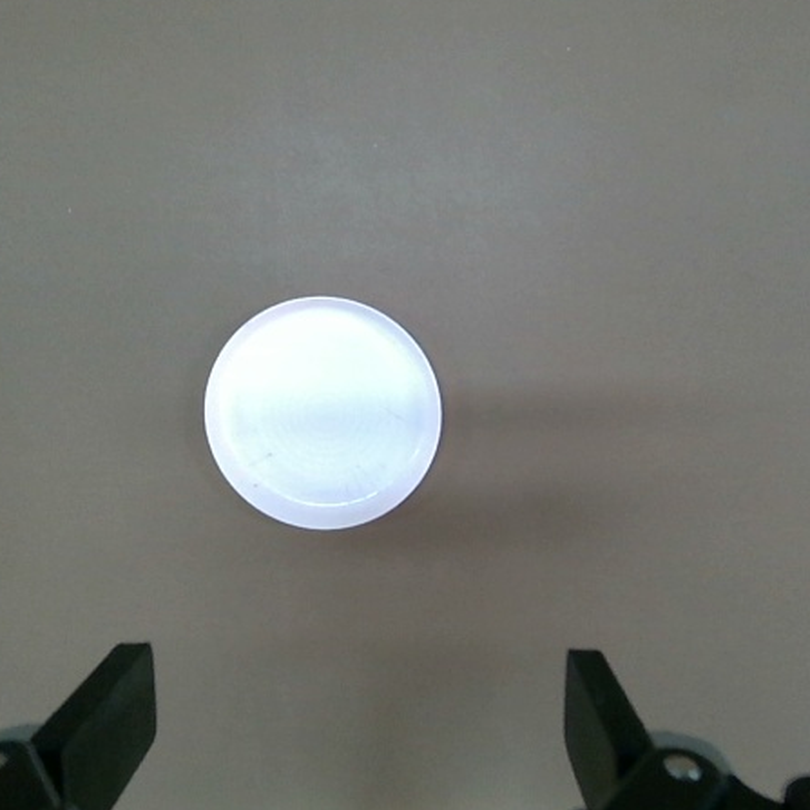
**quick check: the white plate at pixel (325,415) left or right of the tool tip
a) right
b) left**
b

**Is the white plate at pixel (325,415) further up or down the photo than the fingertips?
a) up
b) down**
a

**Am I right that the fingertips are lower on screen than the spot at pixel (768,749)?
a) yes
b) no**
b

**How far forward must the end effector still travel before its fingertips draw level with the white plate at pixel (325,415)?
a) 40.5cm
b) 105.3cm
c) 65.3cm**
a

